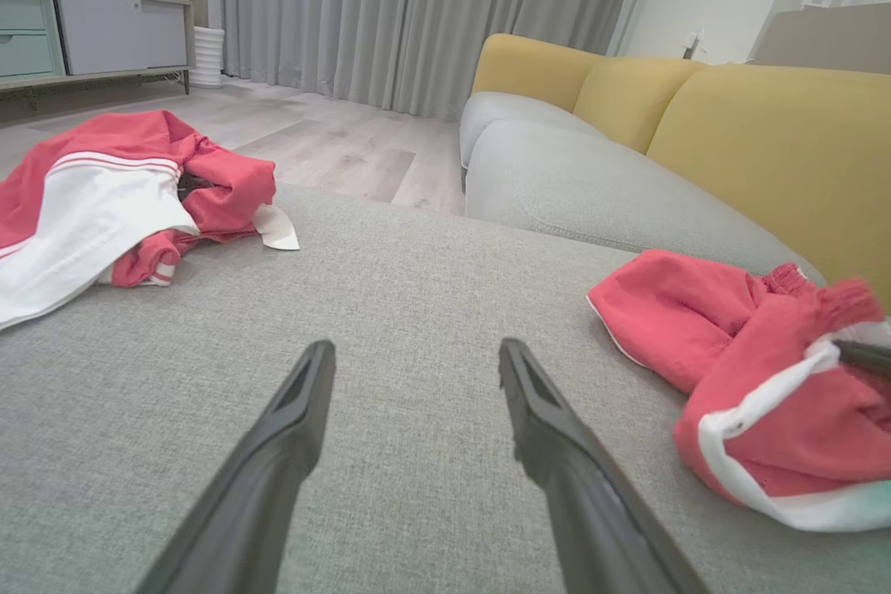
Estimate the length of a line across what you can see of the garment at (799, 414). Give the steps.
Physical size ≈ 15.8 cm
Endpoints: (710, 262), (868, 529)
Size in pixels = √((868 - 710)² + (529 - 262)²) = 310 px
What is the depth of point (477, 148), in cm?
147.8
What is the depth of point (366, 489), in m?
0.17
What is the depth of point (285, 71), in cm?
340.9
